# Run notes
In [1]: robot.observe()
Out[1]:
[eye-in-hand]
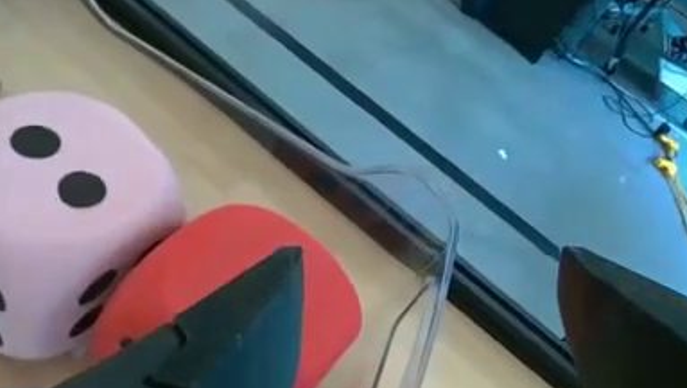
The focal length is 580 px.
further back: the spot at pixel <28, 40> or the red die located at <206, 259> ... The spot at pixel <28, 40>
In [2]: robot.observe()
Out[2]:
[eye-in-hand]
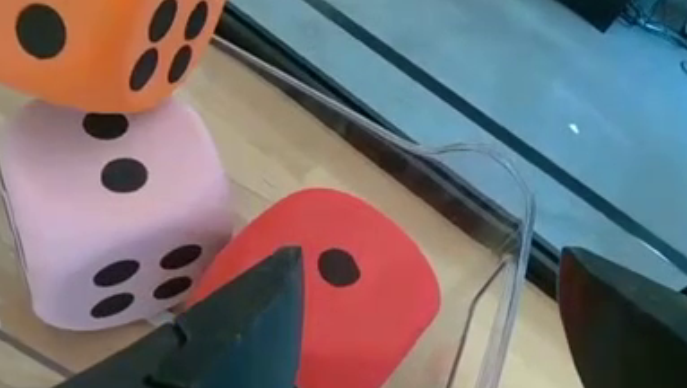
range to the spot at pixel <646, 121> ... 79.1 inches
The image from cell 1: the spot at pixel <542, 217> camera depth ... 71.1 inches
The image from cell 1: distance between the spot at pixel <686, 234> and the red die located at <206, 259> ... 90.3 inches
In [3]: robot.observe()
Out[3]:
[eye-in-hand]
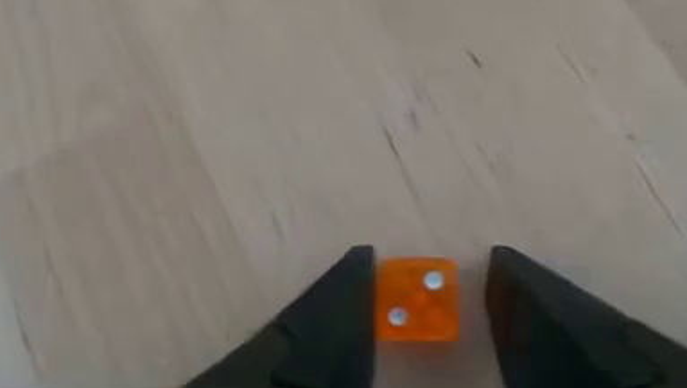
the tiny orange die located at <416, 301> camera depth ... 3.7 inches
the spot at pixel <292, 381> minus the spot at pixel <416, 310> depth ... -1.3 inches
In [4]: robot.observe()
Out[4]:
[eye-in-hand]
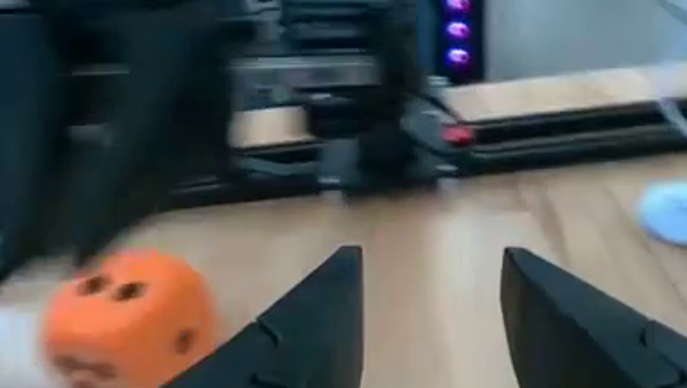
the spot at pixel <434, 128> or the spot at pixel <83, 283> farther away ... The spot at pixel <434, 128>
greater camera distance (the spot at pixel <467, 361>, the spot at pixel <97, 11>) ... The spot at pixel <467, 361>
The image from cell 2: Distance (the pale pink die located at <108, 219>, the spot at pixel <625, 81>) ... 89.7 inches
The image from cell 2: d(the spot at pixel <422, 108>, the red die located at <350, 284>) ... 60.5 inches
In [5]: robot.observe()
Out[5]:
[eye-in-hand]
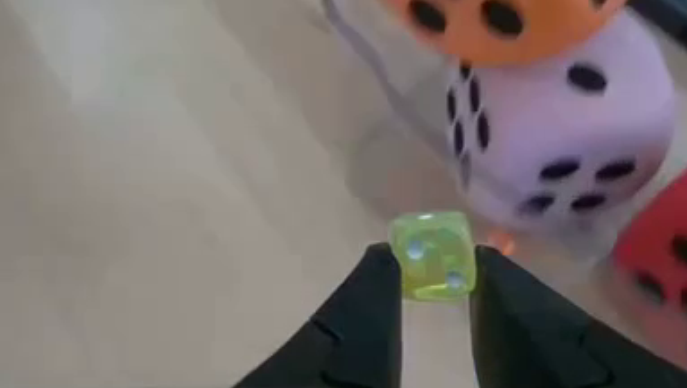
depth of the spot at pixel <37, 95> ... 12.1 inches
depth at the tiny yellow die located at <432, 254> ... 4.1 inches
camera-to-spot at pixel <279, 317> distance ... 9.9 inches
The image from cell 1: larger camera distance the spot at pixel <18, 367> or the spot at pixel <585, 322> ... The spot at pixel <18, 367>
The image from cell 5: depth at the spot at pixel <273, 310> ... 10.0 inches
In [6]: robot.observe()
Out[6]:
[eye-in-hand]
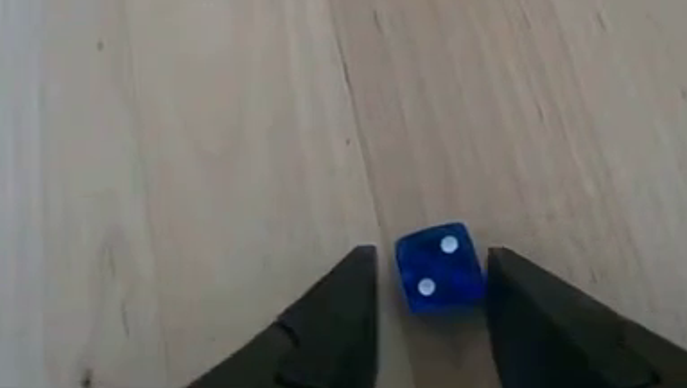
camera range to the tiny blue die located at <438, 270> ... 4.0 inches
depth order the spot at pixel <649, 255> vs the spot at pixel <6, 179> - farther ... The spot at pixel <6, 179>
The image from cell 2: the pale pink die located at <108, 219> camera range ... 8.8 inches
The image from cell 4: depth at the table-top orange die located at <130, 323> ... 13.9 inches
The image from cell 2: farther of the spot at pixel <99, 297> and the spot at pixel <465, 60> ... The spot at pixel <465, 60>
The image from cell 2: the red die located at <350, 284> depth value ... 9.0 inches
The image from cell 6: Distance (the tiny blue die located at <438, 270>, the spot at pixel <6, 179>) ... 3.8 inches
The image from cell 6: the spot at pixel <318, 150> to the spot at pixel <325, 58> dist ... 0.8 inches
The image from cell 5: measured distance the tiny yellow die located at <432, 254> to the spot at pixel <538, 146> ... 5.3 inches
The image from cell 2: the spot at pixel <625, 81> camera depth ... 83.9 inches
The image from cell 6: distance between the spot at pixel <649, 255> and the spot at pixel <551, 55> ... 1.7 inches
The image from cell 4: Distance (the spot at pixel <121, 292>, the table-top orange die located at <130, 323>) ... 1.2 inches
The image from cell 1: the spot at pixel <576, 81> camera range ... 99.8 inches
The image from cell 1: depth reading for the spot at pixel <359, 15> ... 83.8 inches
